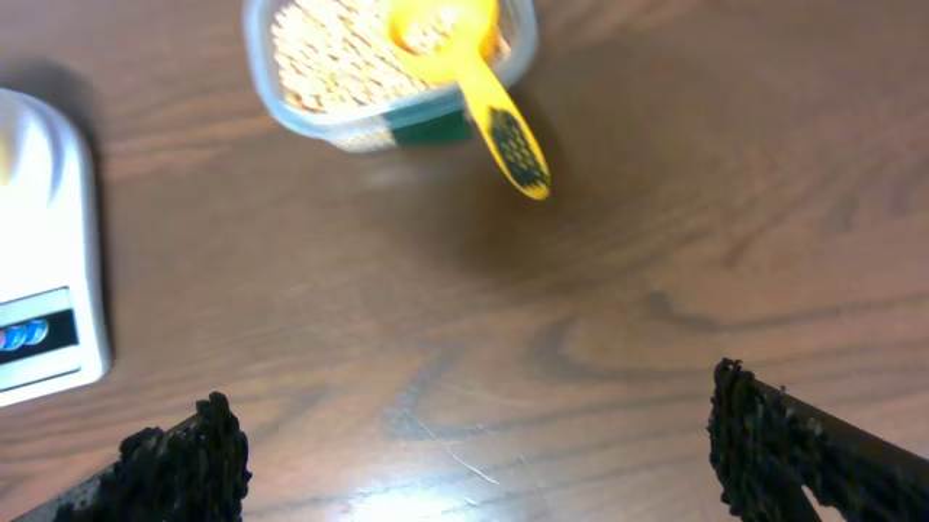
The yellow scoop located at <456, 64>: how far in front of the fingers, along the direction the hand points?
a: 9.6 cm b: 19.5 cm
b
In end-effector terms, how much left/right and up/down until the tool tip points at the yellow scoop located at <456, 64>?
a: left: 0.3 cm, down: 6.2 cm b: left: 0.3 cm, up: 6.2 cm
b
